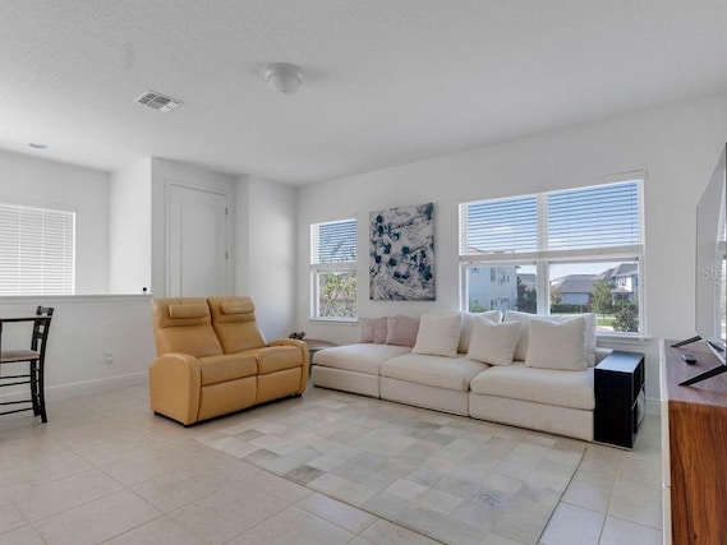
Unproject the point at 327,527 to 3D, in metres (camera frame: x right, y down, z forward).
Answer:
(-0.17, 1.21, 1.97)

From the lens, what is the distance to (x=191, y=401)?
3.33m

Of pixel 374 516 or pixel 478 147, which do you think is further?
pixel 478 147

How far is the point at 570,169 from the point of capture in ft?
13.0

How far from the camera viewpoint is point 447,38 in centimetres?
254

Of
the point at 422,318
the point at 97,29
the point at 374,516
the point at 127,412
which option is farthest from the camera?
the point at 422,318

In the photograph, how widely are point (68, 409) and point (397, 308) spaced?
11.6 ft

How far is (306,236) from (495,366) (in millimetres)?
3545

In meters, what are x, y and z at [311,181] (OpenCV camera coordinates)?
(-0.76, -1.33, 6.09)

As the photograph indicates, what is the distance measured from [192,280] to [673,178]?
523cm

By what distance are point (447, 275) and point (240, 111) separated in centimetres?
276

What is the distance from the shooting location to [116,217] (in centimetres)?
540

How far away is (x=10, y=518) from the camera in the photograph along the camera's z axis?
2.06 meters

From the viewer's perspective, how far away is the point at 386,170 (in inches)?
211

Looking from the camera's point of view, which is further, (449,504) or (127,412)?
(127,412)

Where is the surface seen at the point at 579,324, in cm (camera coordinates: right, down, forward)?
(182, 44, 348)

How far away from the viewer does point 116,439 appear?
10.2 ft

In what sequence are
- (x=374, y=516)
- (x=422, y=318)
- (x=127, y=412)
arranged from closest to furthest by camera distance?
(x=374, y=516) < (x=127, y=412) < (x=422, y=318)

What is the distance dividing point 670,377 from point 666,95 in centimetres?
284

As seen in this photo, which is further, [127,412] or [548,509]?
[127,412]

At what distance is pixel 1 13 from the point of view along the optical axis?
7.47 ft

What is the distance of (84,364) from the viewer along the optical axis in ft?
14.5

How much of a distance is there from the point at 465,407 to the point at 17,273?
5.14 meters
